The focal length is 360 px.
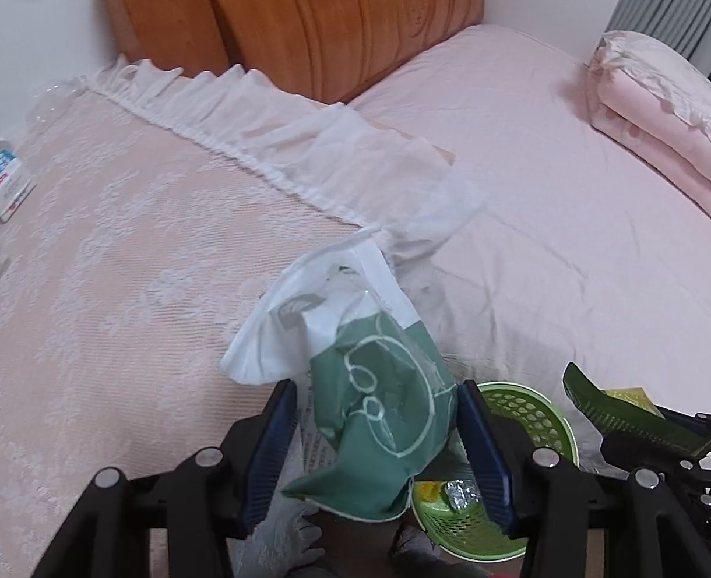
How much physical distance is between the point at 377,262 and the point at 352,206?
0.118 m

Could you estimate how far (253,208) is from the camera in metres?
0.247

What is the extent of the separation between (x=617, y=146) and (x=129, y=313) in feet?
4.076

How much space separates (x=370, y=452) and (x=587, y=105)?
135.2cm

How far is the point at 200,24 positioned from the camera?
0.414 m

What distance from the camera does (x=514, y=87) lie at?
91.9cm

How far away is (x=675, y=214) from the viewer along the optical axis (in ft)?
2.373

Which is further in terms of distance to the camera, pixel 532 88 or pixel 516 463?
pixel 532 88

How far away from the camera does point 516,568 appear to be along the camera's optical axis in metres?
0.742

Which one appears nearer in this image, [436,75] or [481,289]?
[481,289]

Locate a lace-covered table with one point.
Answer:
(91, 286)

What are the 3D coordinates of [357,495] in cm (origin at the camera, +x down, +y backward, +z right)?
(5.5, -8.4, 0.0)

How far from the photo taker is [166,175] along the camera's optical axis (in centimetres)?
27.1

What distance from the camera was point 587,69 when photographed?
1.093 metres

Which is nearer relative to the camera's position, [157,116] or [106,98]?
[157,116]

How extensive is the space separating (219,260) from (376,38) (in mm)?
800

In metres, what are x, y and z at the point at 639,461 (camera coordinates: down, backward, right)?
(0.078, -0.112, 0.130)

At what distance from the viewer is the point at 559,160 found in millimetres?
763

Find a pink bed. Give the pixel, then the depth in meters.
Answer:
(586,217), 0.677 meters
